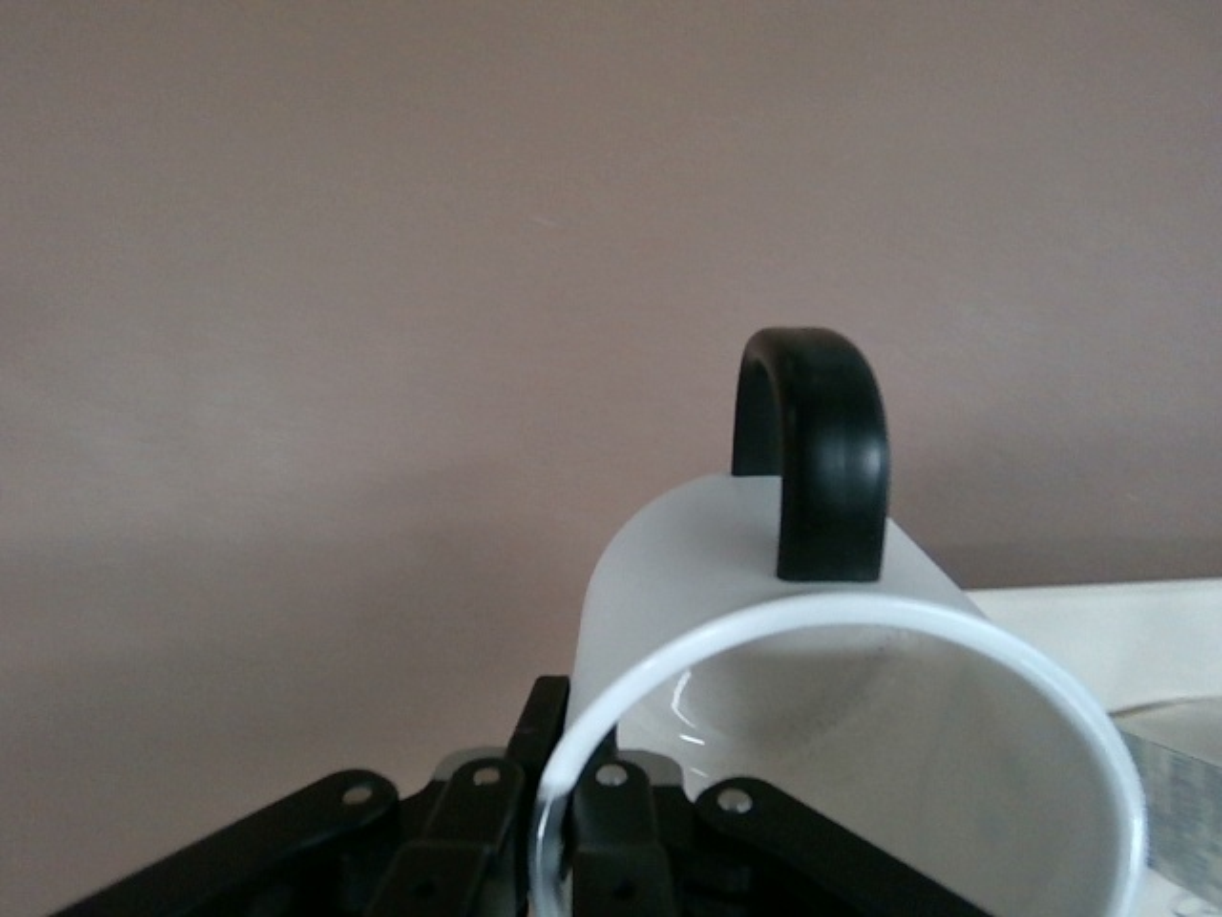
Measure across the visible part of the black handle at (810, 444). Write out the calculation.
Physical span ≈ 4.2 cm
Endpoints: (810, 327), (810, 581)
Apparent span = 581 − 327 = 254 px
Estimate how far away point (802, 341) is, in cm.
12.2
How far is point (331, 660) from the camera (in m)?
0.37
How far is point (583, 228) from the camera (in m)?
0.37
